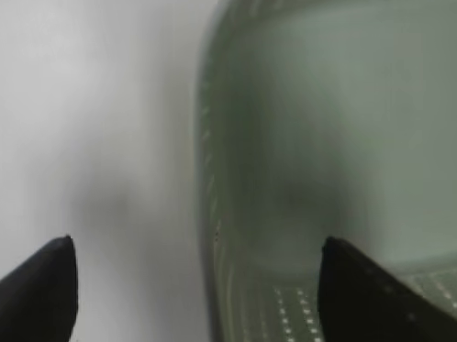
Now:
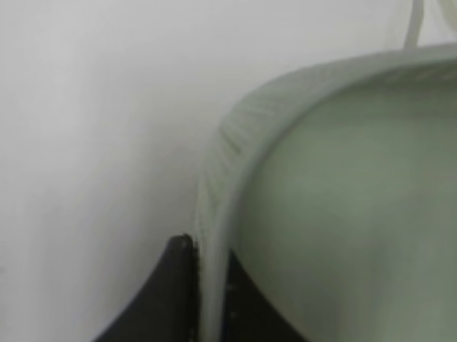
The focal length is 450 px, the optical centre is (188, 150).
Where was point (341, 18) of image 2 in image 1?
out of view
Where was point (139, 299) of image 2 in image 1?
on the gripper
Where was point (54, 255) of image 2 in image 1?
out of view
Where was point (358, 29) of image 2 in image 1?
out of view
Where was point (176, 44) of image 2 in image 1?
out of view
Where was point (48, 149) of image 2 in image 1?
out of view
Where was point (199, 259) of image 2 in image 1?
on the gripper
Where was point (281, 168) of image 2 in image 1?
out of view
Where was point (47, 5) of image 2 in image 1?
out of view
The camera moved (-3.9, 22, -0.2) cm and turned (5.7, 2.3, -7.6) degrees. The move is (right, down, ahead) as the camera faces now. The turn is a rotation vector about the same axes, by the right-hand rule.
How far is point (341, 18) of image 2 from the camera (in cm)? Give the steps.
Same point in image 1: out of view, so can't triangulate
Depth ≈ 21.6 cm
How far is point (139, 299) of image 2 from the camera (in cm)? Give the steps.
Same point in image 1: it moves with the camera, so can't triangulate
Depth ≈ 8.6 cm
